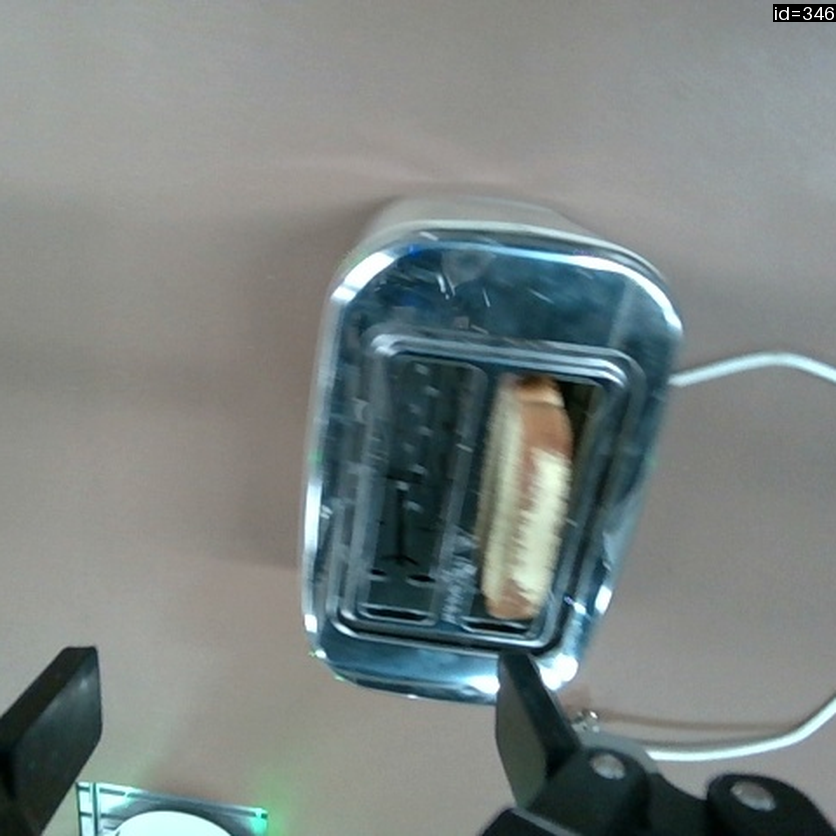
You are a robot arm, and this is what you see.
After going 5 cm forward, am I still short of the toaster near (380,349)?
yes
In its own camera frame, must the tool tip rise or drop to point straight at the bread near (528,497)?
up
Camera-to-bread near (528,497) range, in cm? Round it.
27 cm
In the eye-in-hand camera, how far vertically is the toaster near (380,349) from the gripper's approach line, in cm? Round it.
8 cm up
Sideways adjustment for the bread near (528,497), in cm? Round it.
8 cm to the right
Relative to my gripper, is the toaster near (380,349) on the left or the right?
right
